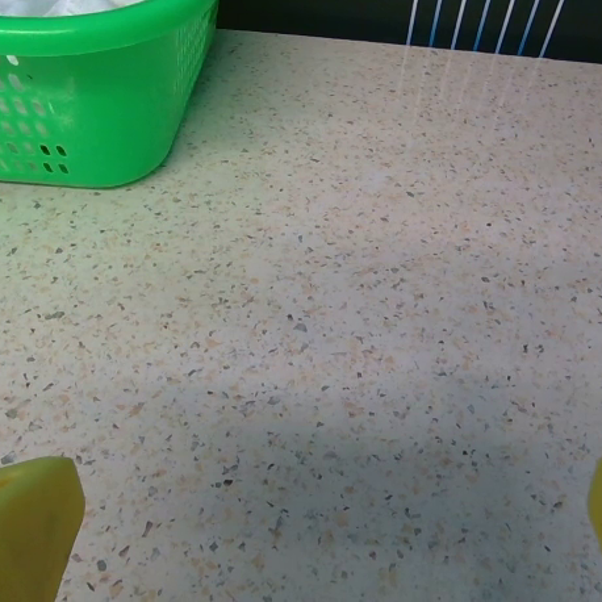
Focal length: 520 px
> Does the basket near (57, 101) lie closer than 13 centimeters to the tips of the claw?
No
